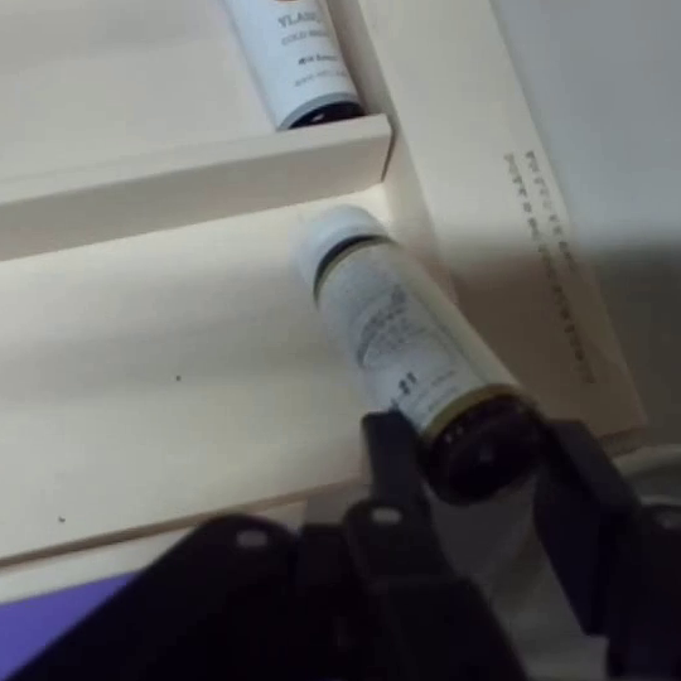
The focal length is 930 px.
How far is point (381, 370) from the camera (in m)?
0.181
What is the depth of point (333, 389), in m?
0.238
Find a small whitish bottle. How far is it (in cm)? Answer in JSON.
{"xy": [409, 329], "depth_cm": 18.3}
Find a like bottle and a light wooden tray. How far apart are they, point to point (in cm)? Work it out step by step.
Like bottle: pixel (285, 25), depth ≈ 24.1 cm
Light wooden tray: pixel (497, 85), depth ≈ 23.9 cm
Offset in the image plane ≈ 5.7 cm
Depth offset = 24.1 - 23.9 = 0.2 cm
Distance = sqrt(offset in the image plane^2 + depth offset^2) = sqrt(5.7^2 + 0.2^2) = 5.7 cm
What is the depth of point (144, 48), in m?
0.259
